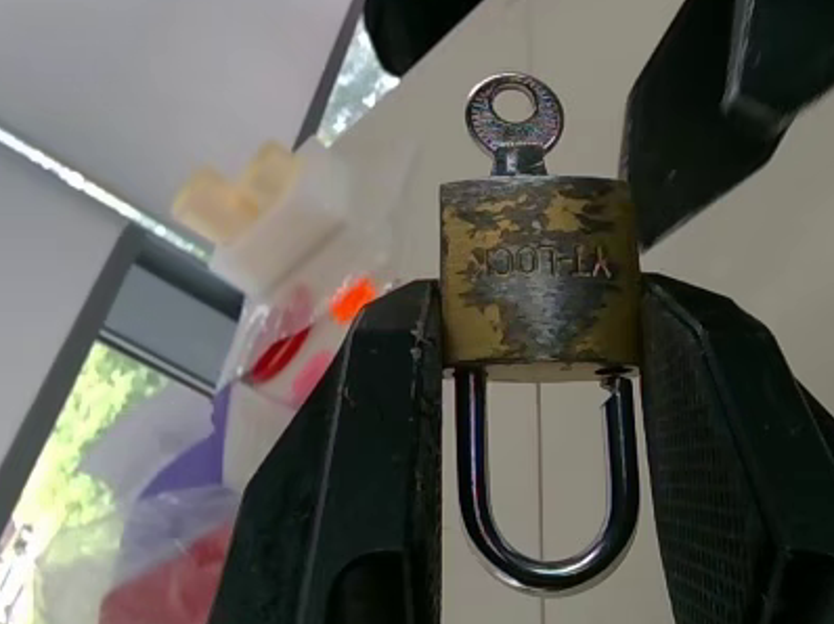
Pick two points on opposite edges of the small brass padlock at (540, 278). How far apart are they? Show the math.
Actual span ~ 6.5 cm
Endpoints: (540, 82), (540, 593)
Span in the image = 593 - 82 = 511 px
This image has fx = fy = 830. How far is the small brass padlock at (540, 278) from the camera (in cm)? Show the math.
Depth = focal length * actual span / span in the image = 830 * 6.5 / 511 = 10.6 cm
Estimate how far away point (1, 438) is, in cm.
69.7
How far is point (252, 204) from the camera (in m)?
0.67
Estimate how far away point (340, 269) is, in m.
0.59
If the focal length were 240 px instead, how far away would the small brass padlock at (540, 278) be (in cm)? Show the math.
Depth = focal length * actual span / span in the image = 240 * 6.5 / 511 = 3.1 cm
